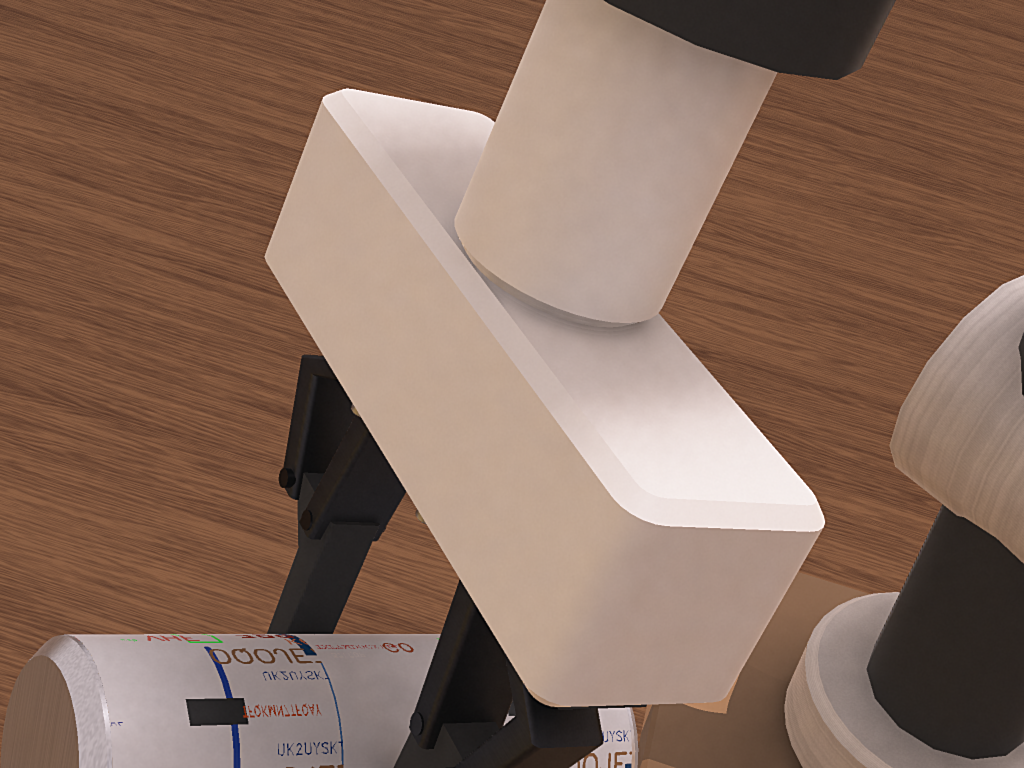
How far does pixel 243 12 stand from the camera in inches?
92.57

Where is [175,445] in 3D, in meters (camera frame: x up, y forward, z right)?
(-0.056, 1.693, -0.309)

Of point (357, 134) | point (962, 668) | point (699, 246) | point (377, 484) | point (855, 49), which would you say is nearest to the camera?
point (855, 49)

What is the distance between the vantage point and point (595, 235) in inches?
12.68

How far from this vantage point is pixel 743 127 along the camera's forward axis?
1.058 ft

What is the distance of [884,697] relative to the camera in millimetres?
708

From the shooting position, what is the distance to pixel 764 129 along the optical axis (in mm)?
2403

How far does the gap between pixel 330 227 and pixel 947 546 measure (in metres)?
0.358

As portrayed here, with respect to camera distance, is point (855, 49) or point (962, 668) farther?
point (962, 668)

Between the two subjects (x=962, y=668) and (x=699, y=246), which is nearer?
(x=962, y=668)

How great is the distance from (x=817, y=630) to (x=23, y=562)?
96.3 cm

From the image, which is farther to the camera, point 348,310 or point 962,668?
point 962,668

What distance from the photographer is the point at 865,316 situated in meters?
2.108

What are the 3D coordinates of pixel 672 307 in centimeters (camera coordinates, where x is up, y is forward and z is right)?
(8.4, 203.9, 17.7)

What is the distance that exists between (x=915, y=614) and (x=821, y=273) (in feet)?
4.937

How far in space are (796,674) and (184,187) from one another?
1.405m

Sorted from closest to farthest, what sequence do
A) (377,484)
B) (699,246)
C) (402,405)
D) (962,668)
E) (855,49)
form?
(855,49), (402,405), (377,484), (962,668), (699,246)

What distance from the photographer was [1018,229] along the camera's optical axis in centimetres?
234.0

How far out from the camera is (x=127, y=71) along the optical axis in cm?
218.1

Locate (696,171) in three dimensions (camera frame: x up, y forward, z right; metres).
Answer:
(0.037, 0.320, 0.032)

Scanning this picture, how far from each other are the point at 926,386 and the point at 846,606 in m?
0.146

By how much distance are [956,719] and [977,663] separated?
0.097 ft

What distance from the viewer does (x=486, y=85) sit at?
2.338m
